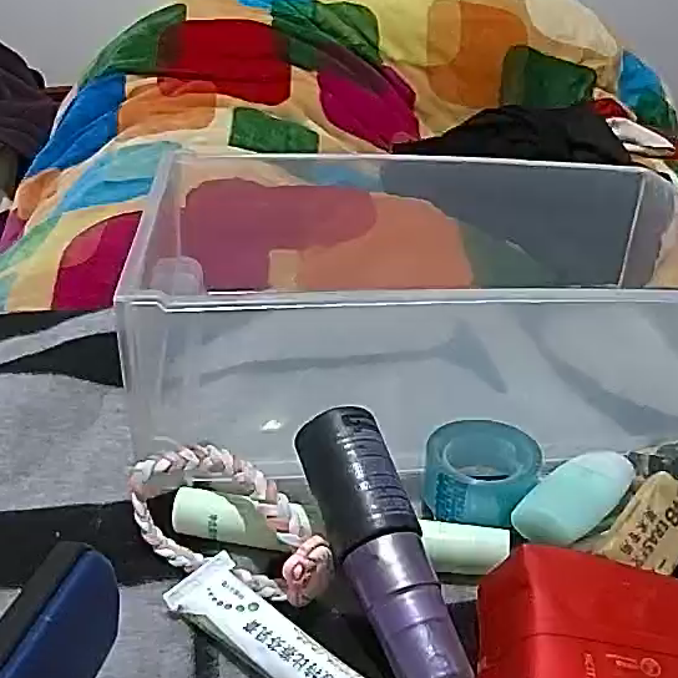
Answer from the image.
For it to be horizontally centred in the picture, the white tube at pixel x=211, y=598 would have to travel to the right.
To reach the white tube, the blue tape roll would have to move horizontally in the image, toward the left.
In this shot, the vertical image direction of the white tube with respect to the blue tape roll is down.
